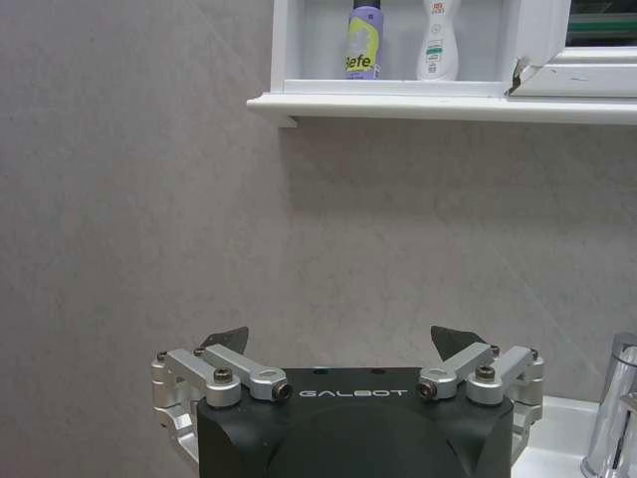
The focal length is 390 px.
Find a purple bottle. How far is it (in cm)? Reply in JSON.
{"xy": [365, 17], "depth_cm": 45.4}
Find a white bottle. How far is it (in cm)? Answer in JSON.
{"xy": [439, 54], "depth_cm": 44.0}
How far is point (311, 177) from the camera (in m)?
0.56
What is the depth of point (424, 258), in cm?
54.9
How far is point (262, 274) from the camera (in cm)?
59.4
